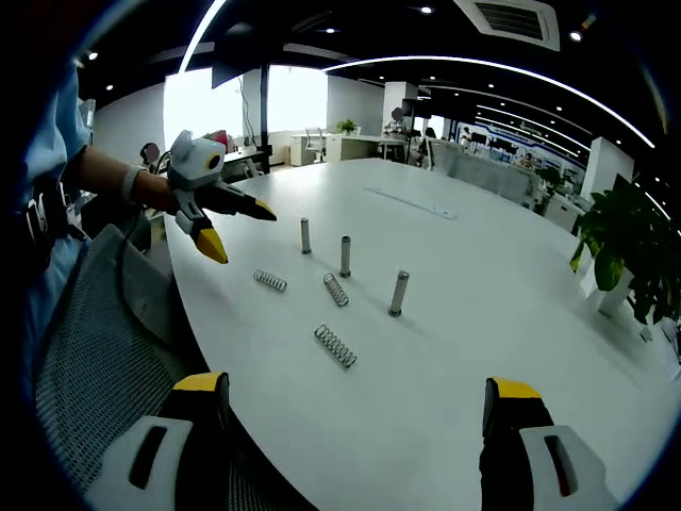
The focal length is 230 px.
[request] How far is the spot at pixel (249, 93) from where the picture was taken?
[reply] ~9.8 feet
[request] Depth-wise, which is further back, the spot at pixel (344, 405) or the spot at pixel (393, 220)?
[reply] The spot at pixel (393, 220)
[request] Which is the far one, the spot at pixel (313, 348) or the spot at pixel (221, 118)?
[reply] The spot at pixel (221, 118)
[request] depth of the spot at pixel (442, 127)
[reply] ~14.3 feet
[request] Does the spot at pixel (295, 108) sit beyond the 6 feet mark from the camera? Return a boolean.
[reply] True
